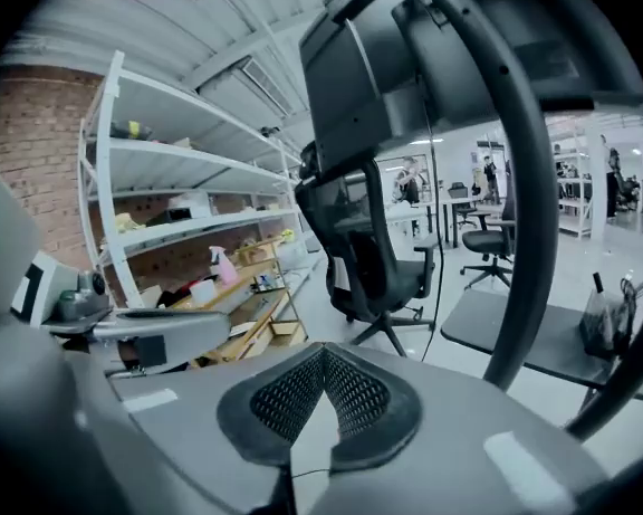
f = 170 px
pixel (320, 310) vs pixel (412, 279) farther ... Pixel (320, 310)
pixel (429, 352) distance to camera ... 80 cm
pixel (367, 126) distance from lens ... 30 cm
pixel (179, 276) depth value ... 114 cm
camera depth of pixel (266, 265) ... 98 cm
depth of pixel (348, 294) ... 76 cm
